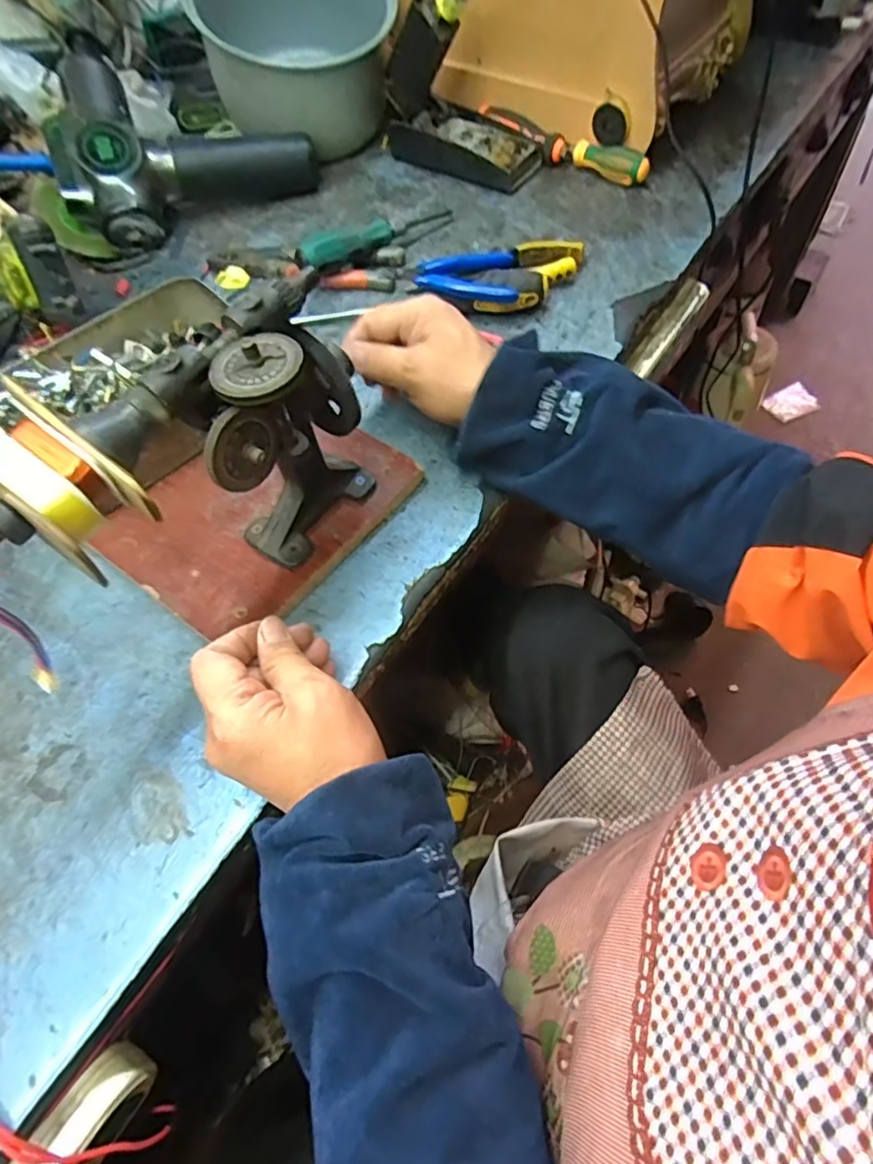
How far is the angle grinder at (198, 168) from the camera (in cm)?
63.6
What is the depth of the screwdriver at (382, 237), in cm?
59.7
